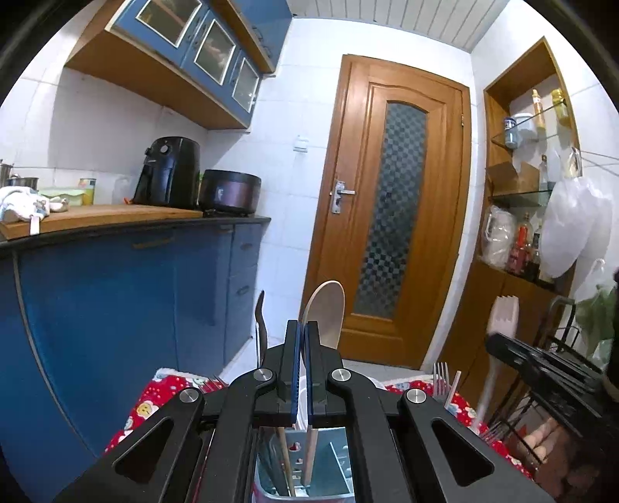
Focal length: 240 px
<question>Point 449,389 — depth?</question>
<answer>7.3 in</answer>
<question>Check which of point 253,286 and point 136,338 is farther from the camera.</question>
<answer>point 253,286</answer>
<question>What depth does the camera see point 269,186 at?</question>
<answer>51.7 in</answer>
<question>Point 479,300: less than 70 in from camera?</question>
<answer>yes</answer>
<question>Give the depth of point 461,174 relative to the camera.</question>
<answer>43.7 in</answer>
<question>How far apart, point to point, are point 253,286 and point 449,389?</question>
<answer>50.9 in</answer>
